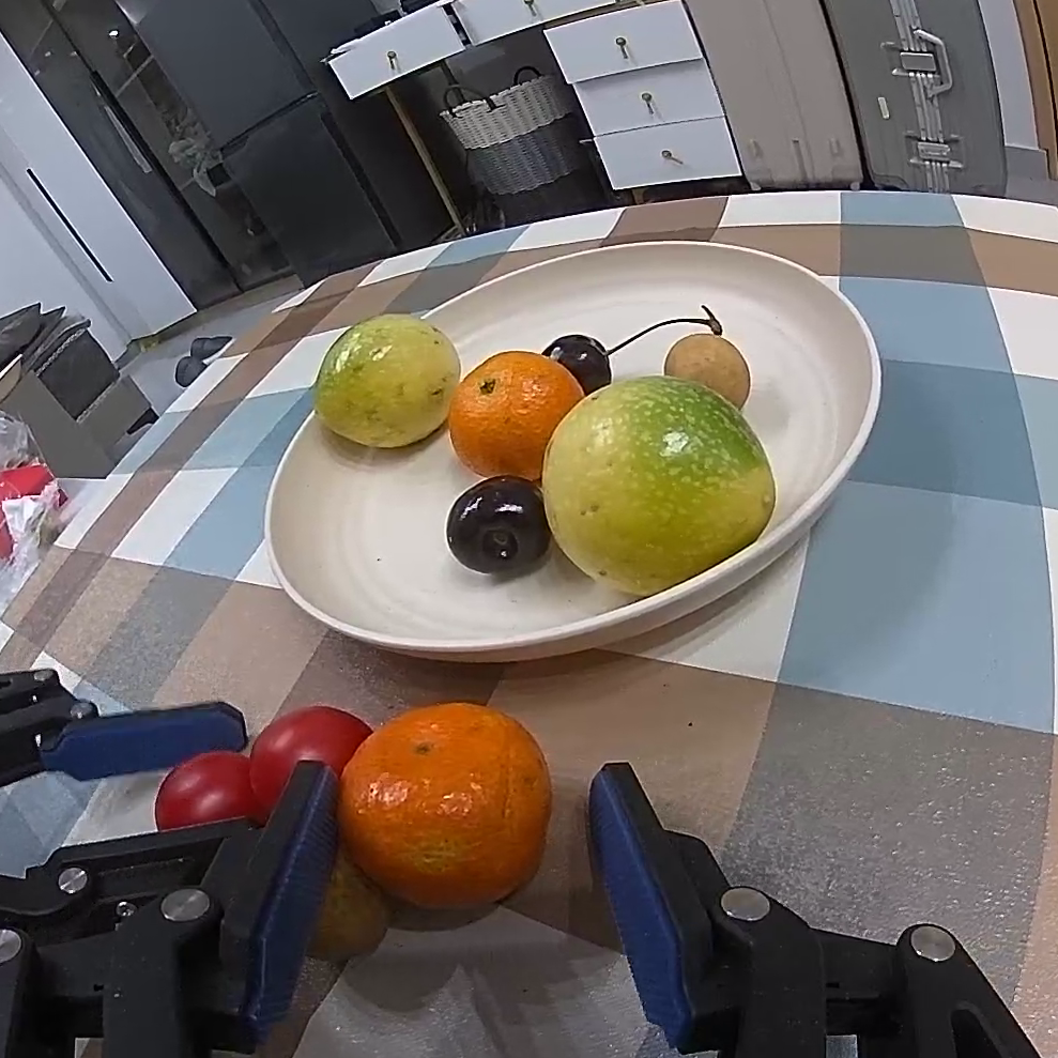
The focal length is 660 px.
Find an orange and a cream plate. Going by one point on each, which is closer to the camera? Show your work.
Orange: at (446, 790), depth ≈ 10.9 cm
Cream plate: at (357, 549), depth ≈ 21.3 cm
Depths: 10.9 < 21.3
Closer to the camera: orange
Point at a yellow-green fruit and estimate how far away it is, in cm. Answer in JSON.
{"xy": [352, 925], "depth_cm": 11.9}
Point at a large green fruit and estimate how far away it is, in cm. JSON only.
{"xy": [660, 486], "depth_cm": 12.1}
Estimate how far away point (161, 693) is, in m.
0.23
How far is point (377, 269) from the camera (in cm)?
43.8
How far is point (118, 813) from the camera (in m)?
0.19
